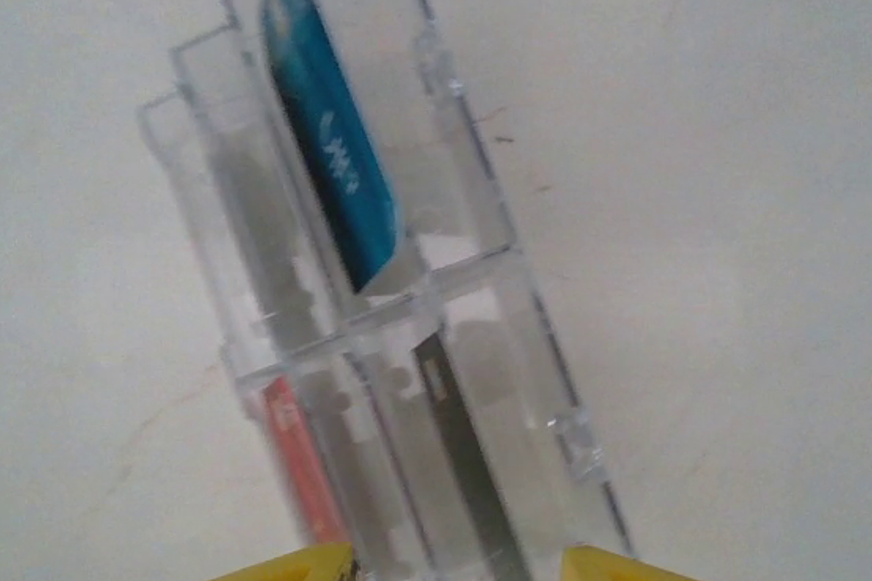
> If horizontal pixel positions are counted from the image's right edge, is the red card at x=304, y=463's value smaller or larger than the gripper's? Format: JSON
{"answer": "larger"}
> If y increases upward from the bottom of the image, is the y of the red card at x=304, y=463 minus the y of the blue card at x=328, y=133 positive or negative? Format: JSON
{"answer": "negative"}
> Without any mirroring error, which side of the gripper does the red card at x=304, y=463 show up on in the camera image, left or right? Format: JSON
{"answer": "left"}
